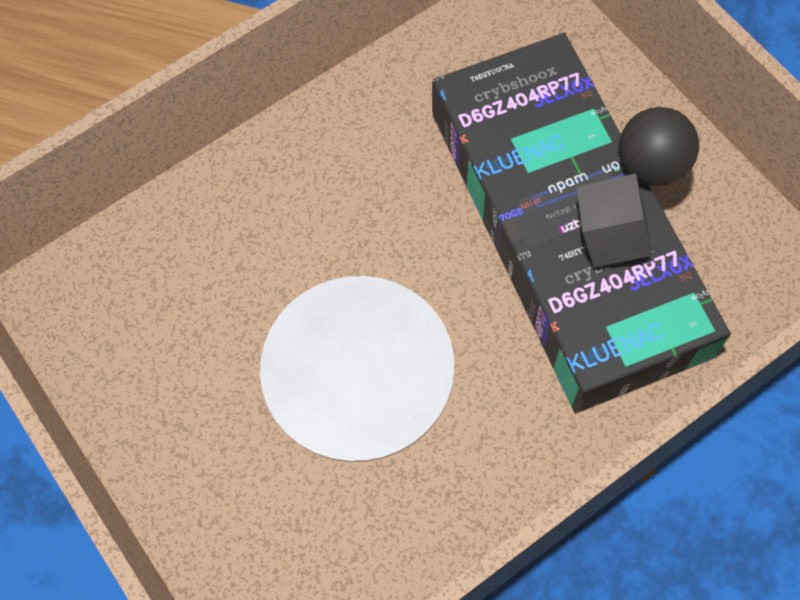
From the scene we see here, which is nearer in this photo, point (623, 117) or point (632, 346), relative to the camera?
point (632, 346)

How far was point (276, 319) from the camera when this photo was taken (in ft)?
1.903

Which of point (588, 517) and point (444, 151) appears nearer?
point (588, 517)

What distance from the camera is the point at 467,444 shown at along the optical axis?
1.821 feet

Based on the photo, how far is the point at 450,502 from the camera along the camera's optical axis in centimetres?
54.4

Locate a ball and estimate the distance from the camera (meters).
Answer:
[659, 146], 0.534 meters

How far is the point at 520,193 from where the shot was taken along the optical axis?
566mm

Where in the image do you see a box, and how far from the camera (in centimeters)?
(531, 219), 56.0 centimeters

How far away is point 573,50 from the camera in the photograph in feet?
1.961

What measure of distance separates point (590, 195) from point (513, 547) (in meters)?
0.175

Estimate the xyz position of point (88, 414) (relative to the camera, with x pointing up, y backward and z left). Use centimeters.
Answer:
(-5.9, -56.7, 16.1)

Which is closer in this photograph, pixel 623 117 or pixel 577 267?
pixel 577 267

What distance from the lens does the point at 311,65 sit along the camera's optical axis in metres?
0.628

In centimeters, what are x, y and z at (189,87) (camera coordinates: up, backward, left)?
(11.1, -57.4, 11.0)

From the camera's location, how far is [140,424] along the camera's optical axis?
0.565 metres

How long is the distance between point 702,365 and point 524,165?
0.139 m

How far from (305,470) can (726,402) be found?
8.18 inches

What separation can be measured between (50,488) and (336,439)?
14.8cm

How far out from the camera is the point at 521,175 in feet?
1.868
